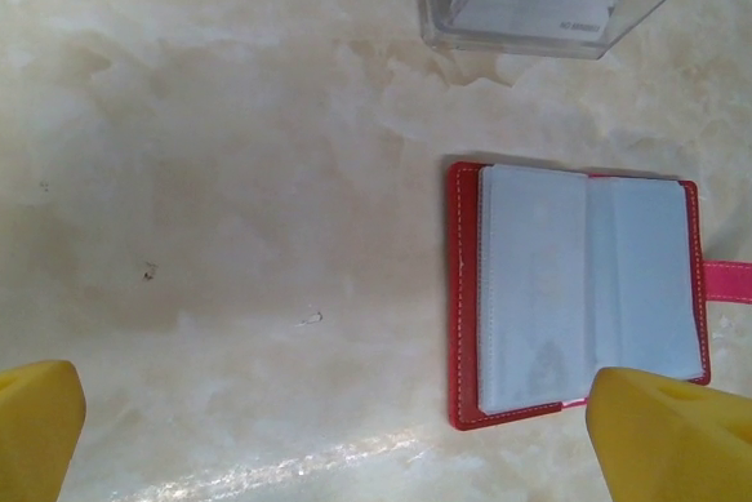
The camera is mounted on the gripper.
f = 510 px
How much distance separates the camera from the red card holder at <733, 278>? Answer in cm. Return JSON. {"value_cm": 26.0}
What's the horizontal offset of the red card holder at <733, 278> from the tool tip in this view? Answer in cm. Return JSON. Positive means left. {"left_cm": -20.7}
